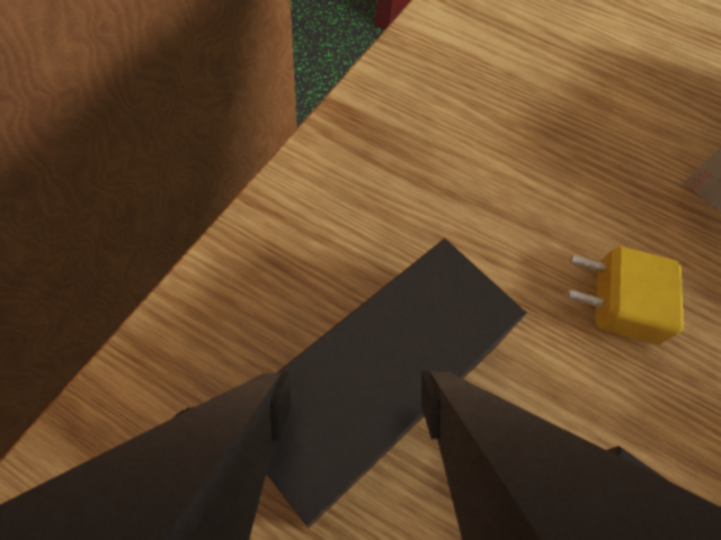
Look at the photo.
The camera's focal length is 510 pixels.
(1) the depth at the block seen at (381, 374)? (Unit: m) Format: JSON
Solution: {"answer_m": 0.180}
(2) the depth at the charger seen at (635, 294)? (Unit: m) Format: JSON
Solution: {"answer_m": 0.224}
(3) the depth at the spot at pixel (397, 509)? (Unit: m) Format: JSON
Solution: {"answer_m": 0.195}
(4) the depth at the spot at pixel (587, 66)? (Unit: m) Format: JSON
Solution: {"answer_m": 0.322}
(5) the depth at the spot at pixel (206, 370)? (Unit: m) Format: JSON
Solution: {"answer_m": 0.214}
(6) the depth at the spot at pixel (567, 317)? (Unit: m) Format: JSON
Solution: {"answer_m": 0.238}
